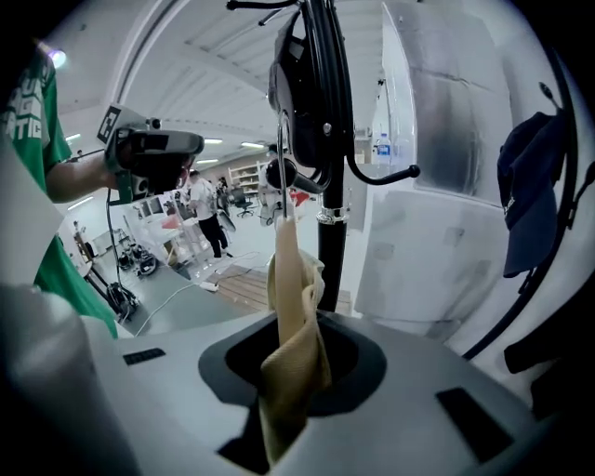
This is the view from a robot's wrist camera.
1. Is pixel (324, 223) farther from the camera than pixel (362, 189), or is it the other way around?
Pixel (362, 189)
2. distance from pixel (179, 257) to pixel (389, 241)? Round it. Spell it out.
Three hundred eight centimetres
3. depth of pixel (389, 241)
Round it. Spell it out.
Thirty-six centimetres
4. Between pixel (293, 182) and pixel (374, 220), which is further from where the shot was taken?
Pixel (374, 220)
5. Hey, which is nearer the camera, pixel (382, 271) or pixel (179, 257)?
Pixel (382, 271)
6. Estimate how far pixel (324, 223) lies from pixel (362, 189) in the physical scene. Round it. Spell it out.
Seventy centimetres
